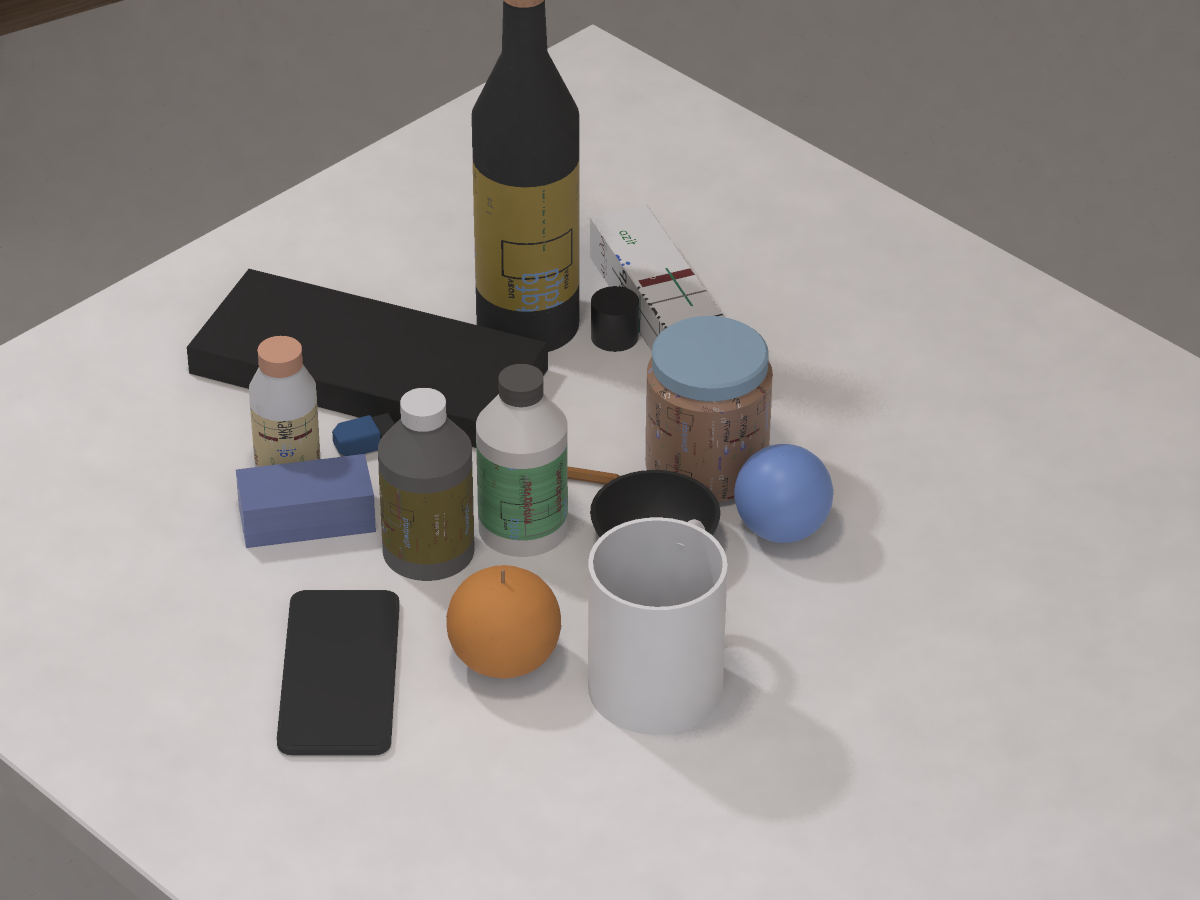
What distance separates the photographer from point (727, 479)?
2.38m

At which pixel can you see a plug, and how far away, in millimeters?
(361, 434), 2424 millimeters

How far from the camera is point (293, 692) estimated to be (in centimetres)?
223.6

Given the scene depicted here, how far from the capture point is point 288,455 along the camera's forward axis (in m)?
2.38

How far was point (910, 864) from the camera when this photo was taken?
213.3 cm

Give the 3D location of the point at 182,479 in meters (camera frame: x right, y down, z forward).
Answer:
(-0.292, 0.021, 2.412)

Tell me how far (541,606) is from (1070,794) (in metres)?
0.36

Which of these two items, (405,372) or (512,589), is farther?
(405,372)

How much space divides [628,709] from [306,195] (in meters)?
0.64

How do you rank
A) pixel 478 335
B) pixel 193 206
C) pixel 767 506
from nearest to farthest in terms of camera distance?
pixel 767 506, pixel 478 335, pixel 193 206

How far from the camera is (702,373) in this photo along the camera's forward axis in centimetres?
233.5

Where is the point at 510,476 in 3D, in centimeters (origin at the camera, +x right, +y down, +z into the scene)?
(-6.0, 1.8, 230.5)

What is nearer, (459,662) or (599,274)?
(459,662)

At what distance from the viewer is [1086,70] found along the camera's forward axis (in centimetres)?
404.9

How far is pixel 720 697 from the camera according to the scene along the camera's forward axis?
7.355ft

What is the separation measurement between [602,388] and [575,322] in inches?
2.64

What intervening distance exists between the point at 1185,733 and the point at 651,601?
35.5 cm

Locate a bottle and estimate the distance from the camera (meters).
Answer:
[426,490], 2.280 meters

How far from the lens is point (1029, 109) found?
3.99 m
